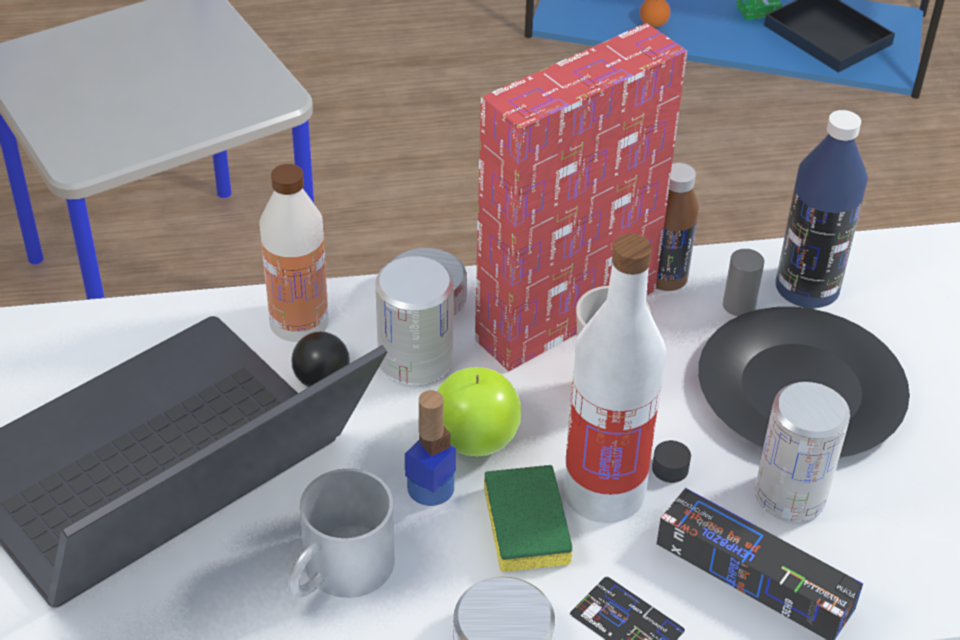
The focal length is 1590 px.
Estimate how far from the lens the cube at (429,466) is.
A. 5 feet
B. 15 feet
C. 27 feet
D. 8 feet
A
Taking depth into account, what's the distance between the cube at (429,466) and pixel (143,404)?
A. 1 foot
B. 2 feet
A
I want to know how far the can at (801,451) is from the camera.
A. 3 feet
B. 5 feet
B
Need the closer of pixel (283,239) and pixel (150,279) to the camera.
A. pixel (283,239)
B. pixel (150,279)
A
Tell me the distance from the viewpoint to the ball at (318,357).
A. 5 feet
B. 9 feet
A
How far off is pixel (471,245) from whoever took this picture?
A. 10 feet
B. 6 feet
A
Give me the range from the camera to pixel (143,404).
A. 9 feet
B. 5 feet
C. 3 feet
B
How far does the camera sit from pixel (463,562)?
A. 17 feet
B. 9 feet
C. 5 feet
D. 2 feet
C
